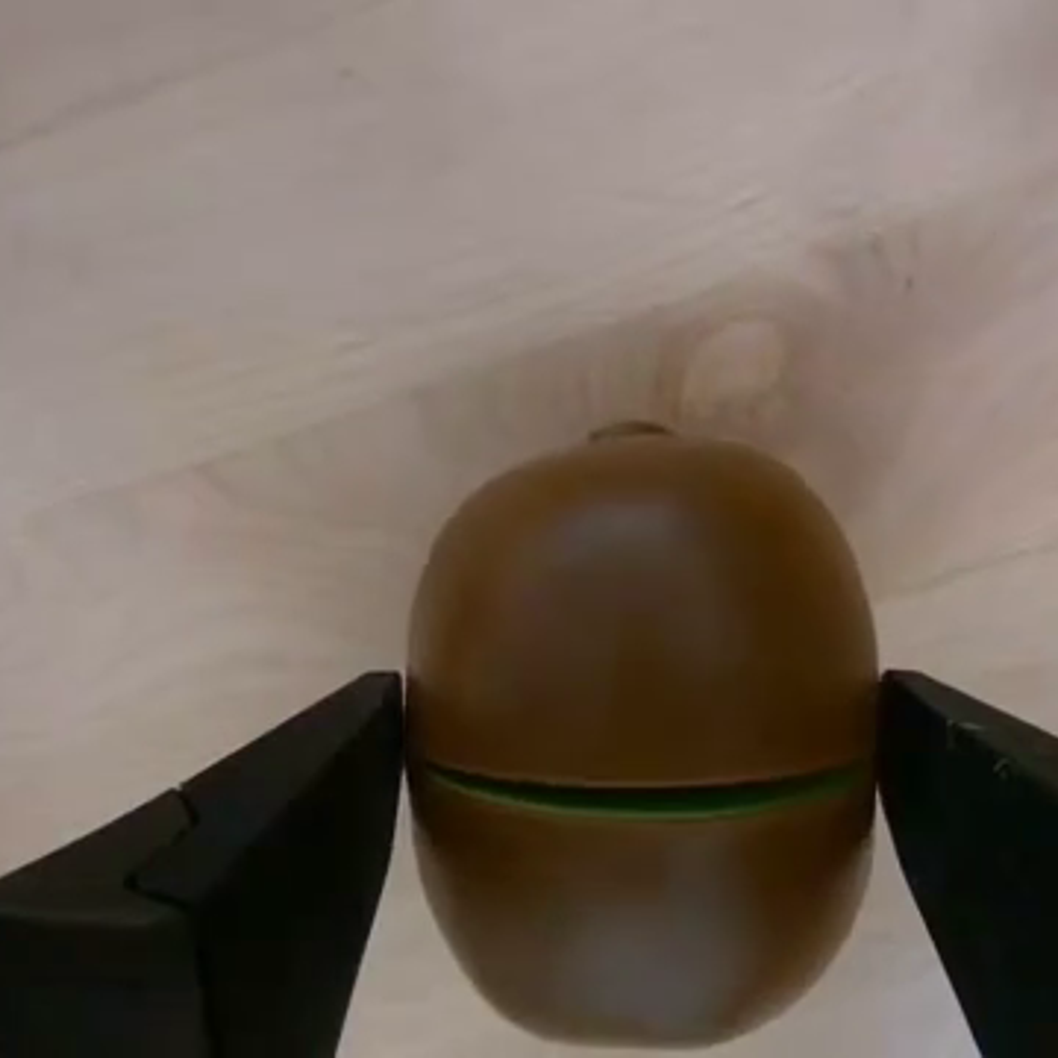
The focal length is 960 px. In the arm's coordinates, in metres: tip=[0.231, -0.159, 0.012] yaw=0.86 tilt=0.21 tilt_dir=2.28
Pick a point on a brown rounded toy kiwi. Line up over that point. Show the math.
Brown rounded toy kiwi: at (645, 674)
Spot straight below the gripper: (620, 705)
Error right in the image ~ -0.001 m
Error up in the image ~ 0.010 m
Image right, in the arm's axes = (cos(yaw), sin(yaw)) = (cos(0.86), sin(0.86)) = (0.652, 0.758)
Image up, in the arm's axes = (-sin(yaw), cos(yaw)) = (-0.758, 0.652)
Move = error right * image right + error up * image up = -0.001 * (0.652, 0.758) + 0.010 * (-0.758, 0.652) = (-0.008, 0.006) m
New position = tip + move = (0.231, -0.159) + (-0.008, 0.006) = (0.223, -0.153) m
Distance to move = sqrt((-0.008)**2 + 0.006**2) = 0.010 m
Lined up before the move (within 0.02 m)? 0.010 < 0.02, so yes
